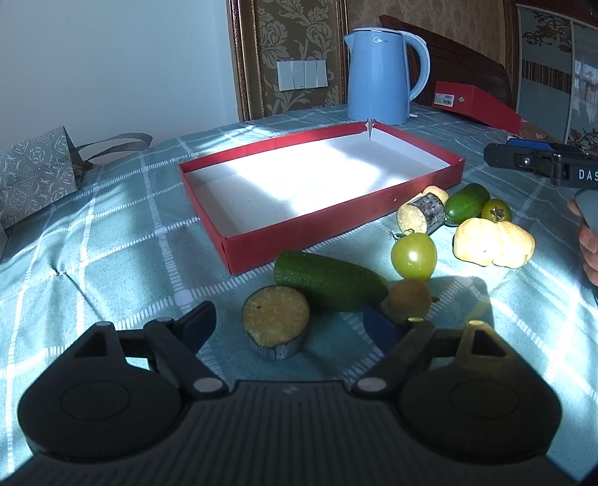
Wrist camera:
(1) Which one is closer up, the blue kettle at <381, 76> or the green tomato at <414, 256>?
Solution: green tomato
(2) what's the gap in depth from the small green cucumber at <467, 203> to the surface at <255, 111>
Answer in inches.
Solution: 19
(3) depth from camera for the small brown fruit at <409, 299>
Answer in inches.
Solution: 6
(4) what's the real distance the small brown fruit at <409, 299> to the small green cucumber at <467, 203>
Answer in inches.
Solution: 6
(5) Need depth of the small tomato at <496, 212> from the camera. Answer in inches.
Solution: 8
